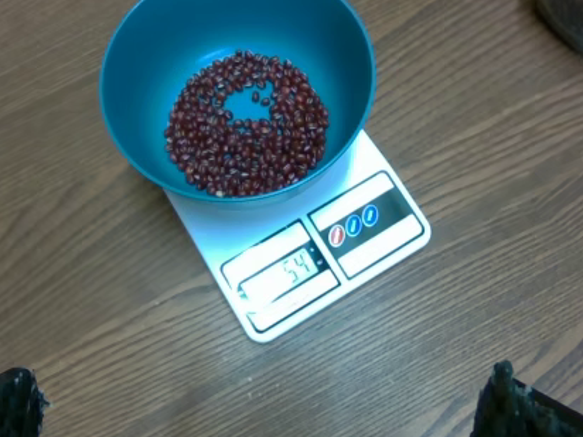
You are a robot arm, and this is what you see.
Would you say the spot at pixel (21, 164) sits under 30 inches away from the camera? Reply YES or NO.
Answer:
YES
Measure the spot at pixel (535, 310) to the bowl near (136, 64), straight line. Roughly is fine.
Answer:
That's roughly 13 inches.
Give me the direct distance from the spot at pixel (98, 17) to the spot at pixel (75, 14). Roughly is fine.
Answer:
I get 1 inch.
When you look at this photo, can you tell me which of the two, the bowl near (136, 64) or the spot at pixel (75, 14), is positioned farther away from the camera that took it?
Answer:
The spot at pixel (75, 14) lies farther out.
